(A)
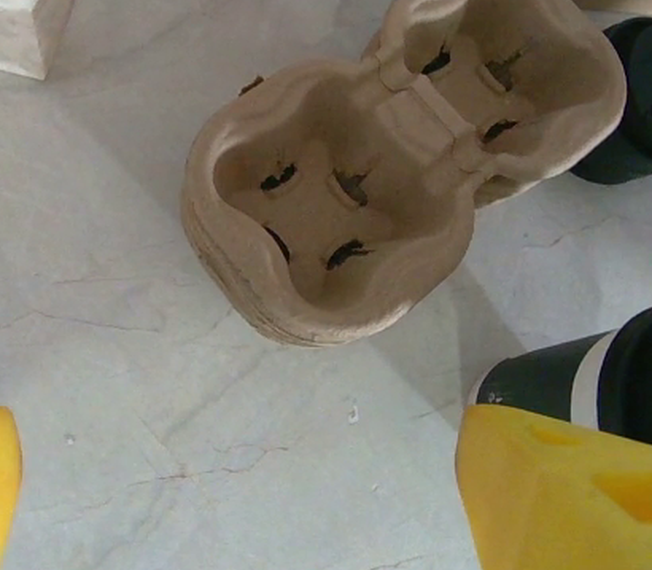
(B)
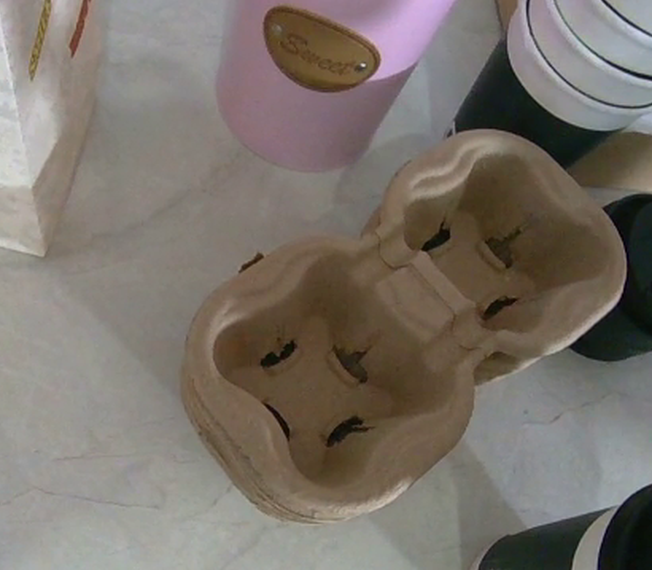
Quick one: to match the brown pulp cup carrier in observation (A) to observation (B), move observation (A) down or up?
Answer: Down.
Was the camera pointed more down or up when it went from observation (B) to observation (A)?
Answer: Down.
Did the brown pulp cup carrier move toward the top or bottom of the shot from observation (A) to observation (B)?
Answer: Bottom.
